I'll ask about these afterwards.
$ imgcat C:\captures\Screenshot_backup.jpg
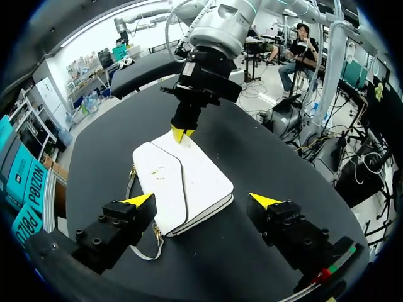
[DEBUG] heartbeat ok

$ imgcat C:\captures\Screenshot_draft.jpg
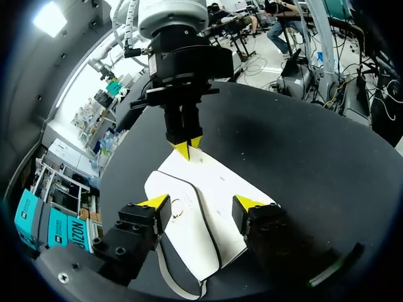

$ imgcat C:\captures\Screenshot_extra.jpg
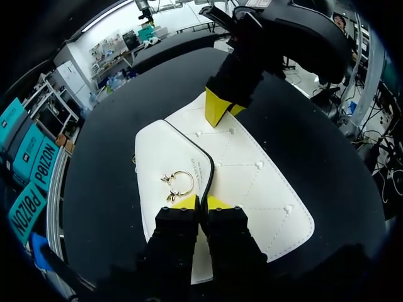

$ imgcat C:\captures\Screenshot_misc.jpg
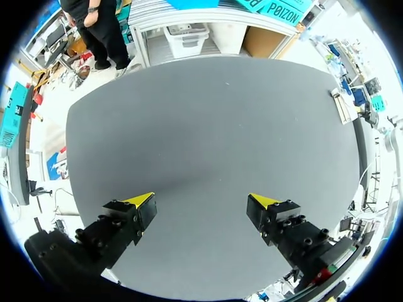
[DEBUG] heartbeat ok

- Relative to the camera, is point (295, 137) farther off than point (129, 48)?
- nope
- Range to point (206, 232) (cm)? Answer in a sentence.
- I'd say 22.4 cm.
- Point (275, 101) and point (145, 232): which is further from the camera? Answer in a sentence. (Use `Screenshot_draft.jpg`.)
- Point (275, 101), it's more distant.
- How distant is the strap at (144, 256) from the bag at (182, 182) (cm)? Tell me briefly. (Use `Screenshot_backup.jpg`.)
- Somewhere around 17.5 cm.
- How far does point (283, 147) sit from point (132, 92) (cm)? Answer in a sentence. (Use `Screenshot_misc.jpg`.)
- They're about 35.5 cm apart.
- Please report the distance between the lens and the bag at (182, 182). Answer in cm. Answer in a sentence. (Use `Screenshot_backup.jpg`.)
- The depth is 21.1 cm.
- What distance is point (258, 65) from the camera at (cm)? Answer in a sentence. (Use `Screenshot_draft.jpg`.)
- Point (258, 65) sits about 161.6 cm away.
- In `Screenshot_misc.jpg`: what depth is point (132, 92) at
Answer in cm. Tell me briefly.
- 24.0 cm or so.
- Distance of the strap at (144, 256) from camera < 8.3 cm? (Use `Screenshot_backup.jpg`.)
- nope
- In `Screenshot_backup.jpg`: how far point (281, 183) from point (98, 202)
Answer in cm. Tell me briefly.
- Around 45.0 cm, point to point.
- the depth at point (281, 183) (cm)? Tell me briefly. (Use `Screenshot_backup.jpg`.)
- 23.4 cm or so.
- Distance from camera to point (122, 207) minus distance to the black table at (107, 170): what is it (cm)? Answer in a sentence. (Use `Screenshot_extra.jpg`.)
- Depth difference is -5.4 cm.
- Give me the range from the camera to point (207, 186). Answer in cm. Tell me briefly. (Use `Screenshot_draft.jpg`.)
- Close to 16.9 cm.
